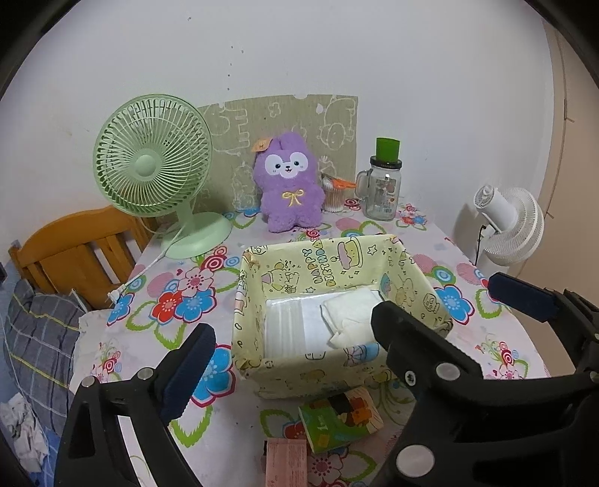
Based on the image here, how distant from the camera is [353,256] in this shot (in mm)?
292

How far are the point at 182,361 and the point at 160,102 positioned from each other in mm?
355

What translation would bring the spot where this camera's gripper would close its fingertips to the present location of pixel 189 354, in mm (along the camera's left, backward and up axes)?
(47, 47, -4)

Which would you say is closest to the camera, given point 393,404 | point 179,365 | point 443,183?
point 179,365

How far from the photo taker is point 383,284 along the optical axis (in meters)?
0.31

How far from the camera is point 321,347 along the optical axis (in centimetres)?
26.3

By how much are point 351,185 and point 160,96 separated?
41.3 centimetres

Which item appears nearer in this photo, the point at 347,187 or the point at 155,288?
the point at 155,288

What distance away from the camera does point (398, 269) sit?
26.9cm

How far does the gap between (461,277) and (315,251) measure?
0.957 ft

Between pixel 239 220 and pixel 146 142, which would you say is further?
pixel 239 220

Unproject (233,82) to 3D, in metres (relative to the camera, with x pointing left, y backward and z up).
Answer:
(0.154, -0.384, 0.404)

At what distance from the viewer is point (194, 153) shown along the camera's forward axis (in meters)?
0.30

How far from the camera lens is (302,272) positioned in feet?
0.97

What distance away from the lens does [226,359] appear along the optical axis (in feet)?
0.86

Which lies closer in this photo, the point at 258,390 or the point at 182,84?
the point at 258,390

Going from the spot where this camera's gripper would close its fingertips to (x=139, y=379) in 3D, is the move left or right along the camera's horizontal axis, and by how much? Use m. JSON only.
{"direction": "left", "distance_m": 0.061}

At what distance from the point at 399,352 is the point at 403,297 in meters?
0.21

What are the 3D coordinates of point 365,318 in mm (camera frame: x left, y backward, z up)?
(-76, -261, -67)

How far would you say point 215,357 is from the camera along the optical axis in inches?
10.36

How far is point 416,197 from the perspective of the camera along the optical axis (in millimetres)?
646

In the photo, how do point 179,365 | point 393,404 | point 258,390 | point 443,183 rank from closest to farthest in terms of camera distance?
point 179,365 < point 258,390 < point 393,404 < point 443,183

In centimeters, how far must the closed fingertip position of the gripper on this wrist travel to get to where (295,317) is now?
17.3

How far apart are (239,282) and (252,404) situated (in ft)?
0.45

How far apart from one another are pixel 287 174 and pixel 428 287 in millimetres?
352

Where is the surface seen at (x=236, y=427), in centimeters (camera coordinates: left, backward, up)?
(7.0, -19.3, -17.8)

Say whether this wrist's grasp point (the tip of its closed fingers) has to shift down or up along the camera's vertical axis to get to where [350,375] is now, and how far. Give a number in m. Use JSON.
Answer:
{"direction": "down", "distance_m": 0.066}
